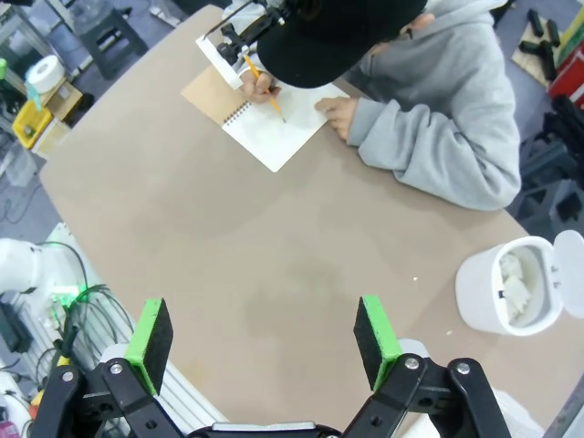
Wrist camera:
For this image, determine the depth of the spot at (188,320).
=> approx. 52.8 cm
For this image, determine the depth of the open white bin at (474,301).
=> approx. 43.1 cm
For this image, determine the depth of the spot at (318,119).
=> approx. 58.5 cm
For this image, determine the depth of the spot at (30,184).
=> approx. 164.1 cm
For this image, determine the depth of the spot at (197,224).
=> approx. 56.2 cm
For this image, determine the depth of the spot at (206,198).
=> approx. 57.1 cm
